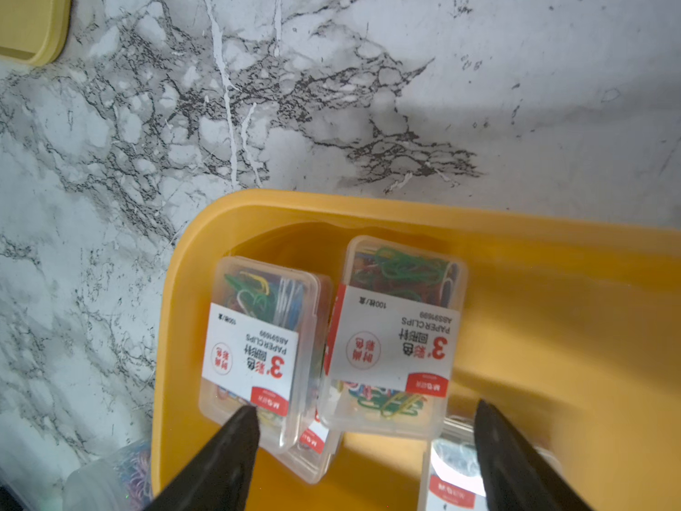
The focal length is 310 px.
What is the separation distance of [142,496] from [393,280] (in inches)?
8.53

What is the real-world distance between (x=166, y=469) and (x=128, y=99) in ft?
0.805

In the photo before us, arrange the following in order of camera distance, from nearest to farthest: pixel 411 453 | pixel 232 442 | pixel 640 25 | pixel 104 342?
1. pixel 232 442
2. pixel 640 25
3. pixel 411 453
4. pixel 104 342

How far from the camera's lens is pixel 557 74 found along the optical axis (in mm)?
124

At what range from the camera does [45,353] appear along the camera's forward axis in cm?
32.0

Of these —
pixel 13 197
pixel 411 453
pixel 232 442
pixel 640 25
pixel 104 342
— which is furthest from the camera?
pixel 13 197

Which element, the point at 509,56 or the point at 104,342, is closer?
the point at 509,56

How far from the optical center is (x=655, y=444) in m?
0.111

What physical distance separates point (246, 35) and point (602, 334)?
0.805 feet

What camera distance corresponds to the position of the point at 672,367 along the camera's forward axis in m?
0.107

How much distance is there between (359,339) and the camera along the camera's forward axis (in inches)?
4.69

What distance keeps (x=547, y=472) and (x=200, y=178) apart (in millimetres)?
231

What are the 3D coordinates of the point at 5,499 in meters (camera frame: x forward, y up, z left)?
(0.351, -0.233, 0.340)

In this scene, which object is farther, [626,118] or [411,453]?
[411,453]

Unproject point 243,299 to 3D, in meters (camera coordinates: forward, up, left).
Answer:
(0.138, -0.017, 0.041)

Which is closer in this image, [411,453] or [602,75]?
[602,75]

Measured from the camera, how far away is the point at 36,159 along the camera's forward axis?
31.7 centimetres

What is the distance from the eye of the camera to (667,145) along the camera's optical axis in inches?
4.27

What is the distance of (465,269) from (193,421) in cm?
13.9

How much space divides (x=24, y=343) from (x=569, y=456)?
1.519 feet

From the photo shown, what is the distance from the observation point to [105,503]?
197mm

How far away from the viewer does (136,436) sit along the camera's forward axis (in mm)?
263

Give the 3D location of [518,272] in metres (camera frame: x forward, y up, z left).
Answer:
(0.130, -0.007, -0.079)
